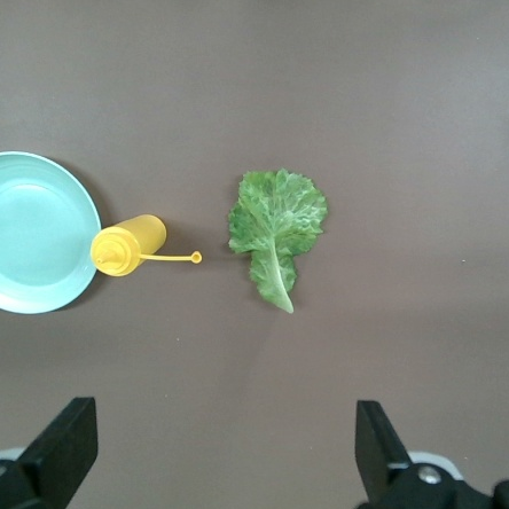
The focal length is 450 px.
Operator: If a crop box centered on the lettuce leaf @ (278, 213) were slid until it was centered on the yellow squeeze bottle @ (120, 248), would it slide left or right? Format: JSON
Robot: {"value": "left"}
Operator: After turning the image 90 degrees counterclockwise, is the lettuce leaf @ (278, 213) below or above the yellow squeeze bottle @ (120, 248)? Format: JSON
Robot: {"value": "above"}
